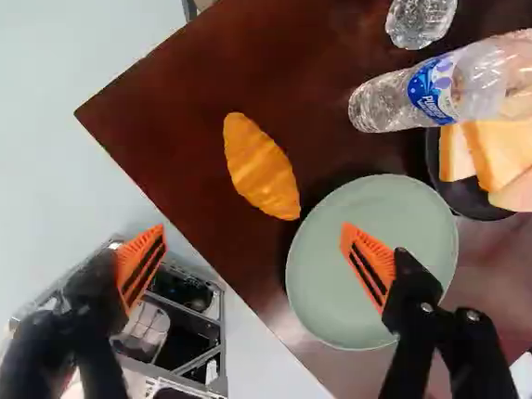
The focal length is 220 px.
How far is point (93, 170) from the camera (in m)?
0.957
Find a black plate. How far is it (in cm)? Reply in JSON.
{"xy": [466, 198], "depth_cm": 32.2}
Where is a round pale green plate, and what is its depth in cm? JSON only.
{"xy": [411, 222], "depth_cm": 31.5}
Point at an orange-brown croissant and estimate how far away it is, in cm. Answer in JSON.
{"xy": [261, 167], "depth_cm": 23.6}
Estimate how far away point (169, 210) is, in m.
0.274
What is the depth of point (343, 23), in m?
0.270
